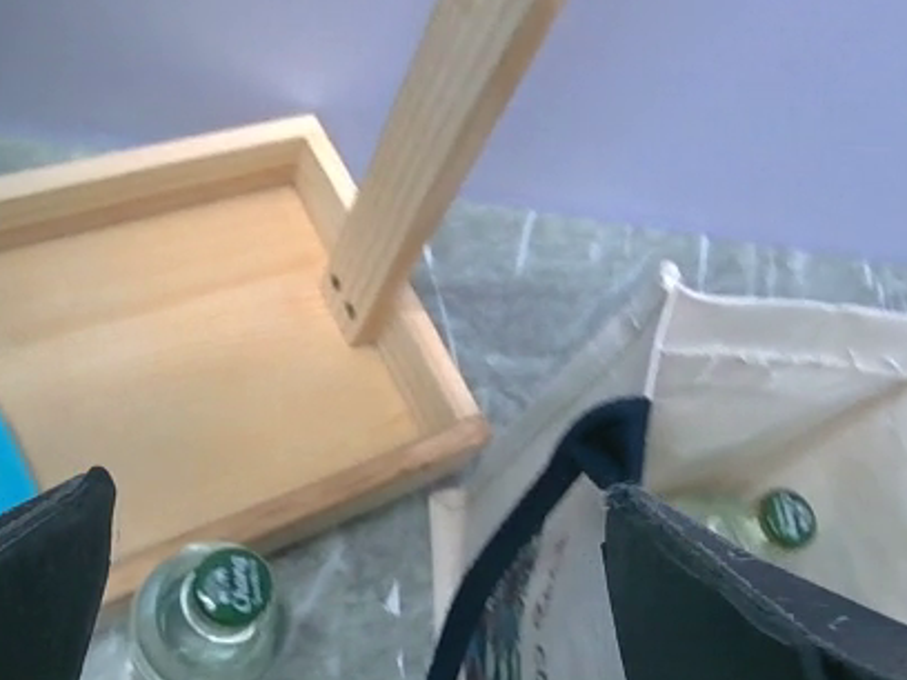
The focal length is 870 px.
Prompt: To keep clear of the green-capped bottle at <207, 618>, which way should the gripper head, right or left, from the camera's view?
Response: right

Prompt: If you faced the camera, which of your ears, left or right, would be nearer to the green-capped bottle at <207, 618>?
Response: right

